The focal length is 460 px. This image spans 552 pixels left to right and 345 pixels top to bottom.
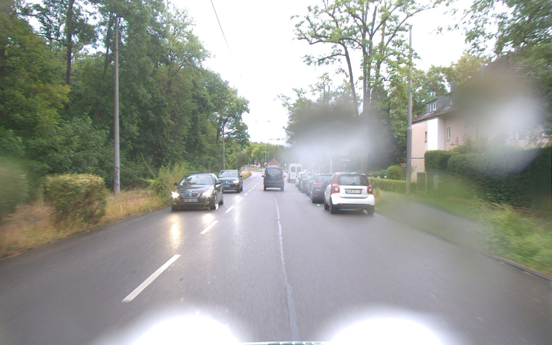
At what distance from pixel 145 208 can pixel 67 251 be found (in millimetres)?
9301

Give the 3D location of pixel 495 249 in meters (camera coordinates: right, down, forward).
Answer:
(4.18, 1.49, 9.04)

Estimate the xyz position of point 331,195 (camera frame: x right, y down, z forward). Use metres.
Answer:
(1.97, 0.96, 17.96)

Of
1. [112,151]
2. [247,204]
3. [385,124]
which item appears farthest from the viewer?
[385,124]

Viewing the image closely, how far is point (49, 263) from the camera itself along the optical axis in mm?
7944

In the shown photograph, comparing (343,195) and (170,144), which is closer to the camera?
(343,195)

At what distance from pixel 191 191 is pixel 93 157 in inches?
414

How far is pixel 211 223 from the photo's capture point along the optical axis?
13.5 metres

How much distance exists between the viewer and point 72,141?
24925mm

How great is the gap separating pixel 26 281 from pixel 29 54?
20.1 metres

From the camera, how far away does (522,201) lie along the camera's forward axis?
16.3m

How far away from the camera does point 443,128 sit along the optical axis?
40011mm

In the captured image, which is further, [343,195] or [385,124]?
[385,124]

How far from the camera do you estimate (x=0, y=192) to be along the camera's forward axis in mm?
8087

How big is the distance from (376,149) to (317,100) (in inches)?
471

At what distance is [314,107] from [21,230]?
152 ft

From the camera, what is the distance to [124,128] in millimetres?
36367

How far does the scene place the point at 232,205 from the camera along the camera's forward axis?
65.4 ft

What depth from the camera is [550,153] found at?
14.5 meters

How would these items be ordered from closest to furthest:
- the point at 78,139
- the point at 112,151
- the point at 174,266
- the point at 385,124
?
the point at 174,266 < the point at 78,139 < the point at 112,151 < the point at 385,124

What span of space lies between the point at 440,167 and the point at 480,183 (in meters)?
6.26

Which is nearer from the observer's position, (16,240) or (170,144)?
(16,240)

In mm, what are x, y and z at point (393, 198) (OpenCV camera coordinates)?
(4296, 1044, 17702)
